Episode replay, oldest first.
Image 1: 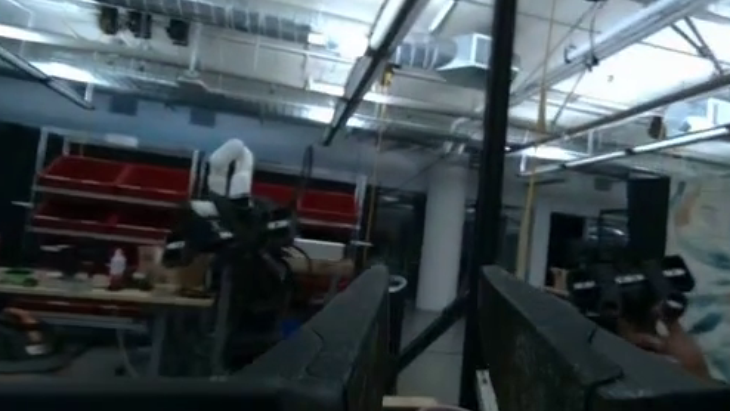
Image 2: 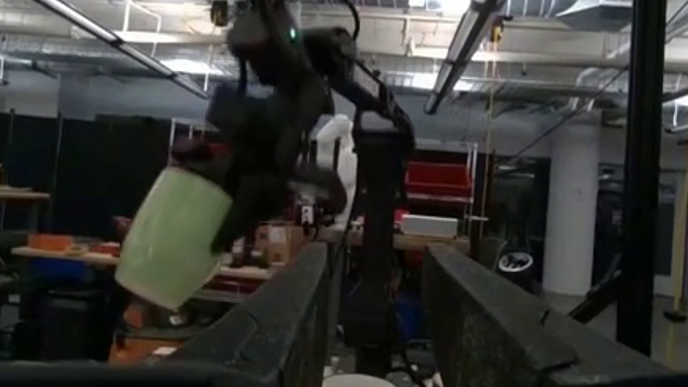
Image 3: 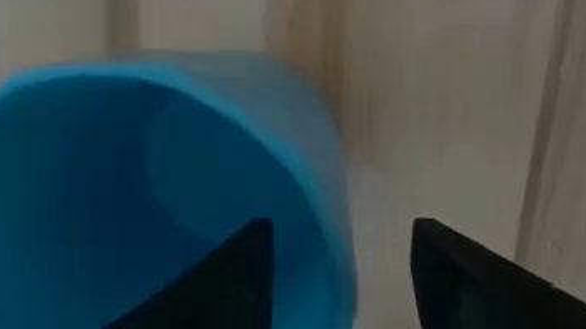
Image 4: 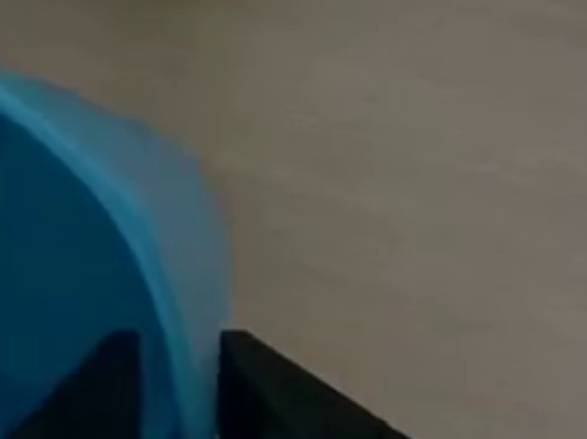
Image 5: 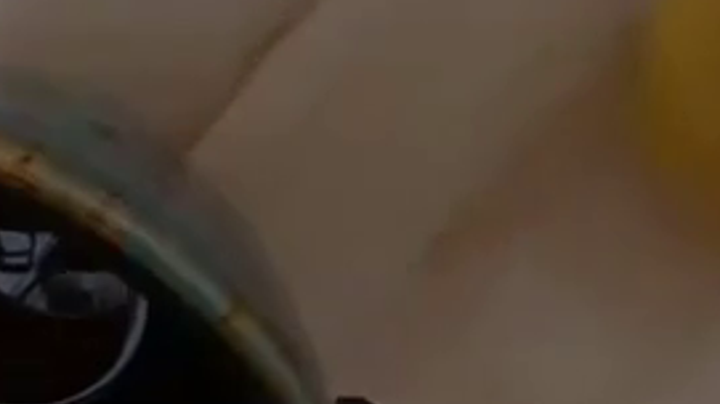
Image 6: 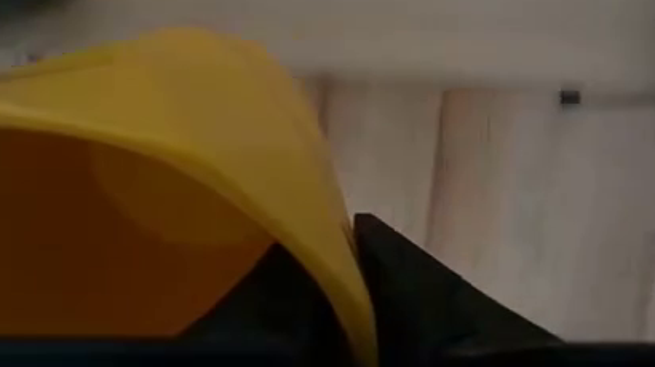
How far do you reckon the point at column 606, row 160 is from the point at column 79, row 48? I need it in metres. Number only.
0.31
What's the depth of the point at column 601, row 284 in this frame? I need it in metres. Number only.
0.34
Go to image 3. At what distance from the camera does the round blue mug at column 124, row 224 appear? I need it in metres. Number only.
0.17
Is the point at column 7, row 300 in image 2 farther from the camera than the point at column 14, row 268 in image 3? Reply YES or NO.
YES
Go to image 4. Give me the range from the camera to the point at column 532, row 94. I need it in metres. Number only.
0.20
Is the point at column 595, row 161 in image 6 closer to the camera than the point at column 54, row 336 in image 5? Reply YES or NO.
NO
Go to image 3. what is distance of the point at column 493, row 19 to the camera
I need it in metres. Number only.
0.17
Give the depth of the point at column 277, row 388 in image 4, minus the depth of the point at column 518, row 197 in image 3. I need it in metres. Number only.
-0.10
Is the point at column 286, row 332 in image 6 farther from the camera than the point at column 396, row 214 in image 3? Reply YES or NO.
NO
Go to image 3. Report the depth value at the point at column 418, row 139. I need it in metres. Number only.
0.18
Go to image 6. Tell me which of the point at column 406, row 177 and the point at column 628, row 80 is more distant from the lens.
point at column 406, row 177
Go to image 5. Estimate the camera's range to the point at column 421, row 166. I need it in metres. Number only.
0.18
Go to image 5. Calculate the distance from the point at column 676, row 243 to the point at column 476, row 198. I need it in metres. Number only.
0.04
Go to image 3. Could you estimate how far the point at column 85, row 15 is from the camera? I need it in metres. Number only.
0.18
